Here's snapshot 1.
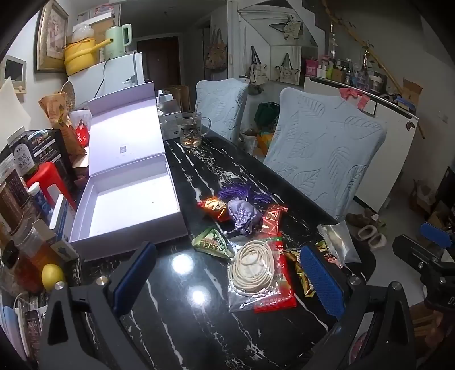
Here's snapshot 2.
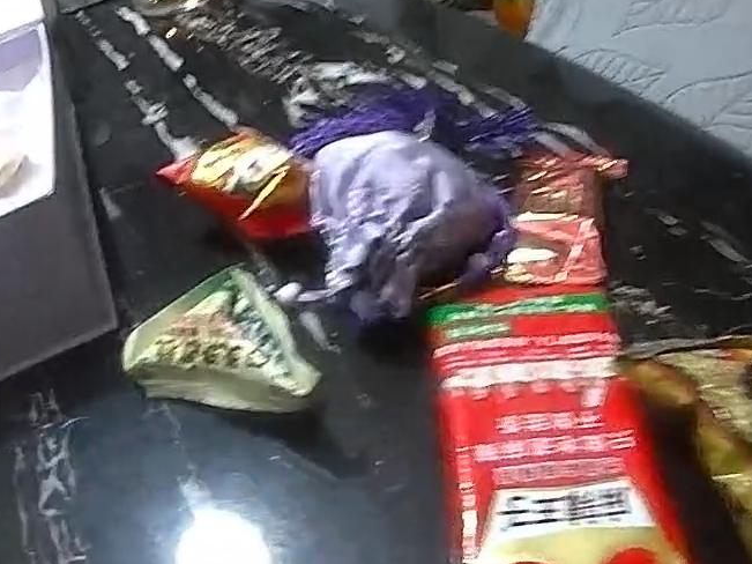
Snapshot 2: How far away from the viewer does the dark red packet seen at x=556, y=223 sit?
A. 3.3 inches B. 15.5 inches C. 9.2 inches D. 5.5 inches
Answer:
C
